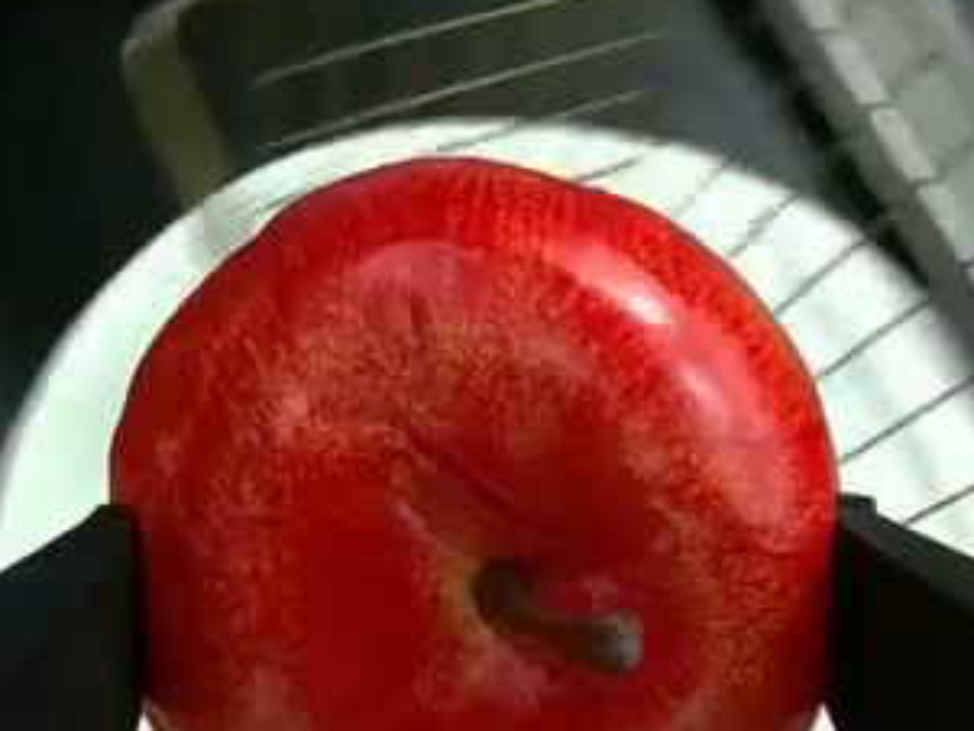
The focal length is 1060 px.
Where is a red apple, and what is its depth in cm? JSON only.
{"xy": [470, 457], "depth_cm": 9.4}
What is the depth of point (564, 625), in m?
0.092
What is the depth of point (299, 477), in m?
0.093
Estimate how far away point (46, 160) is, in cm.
38.5
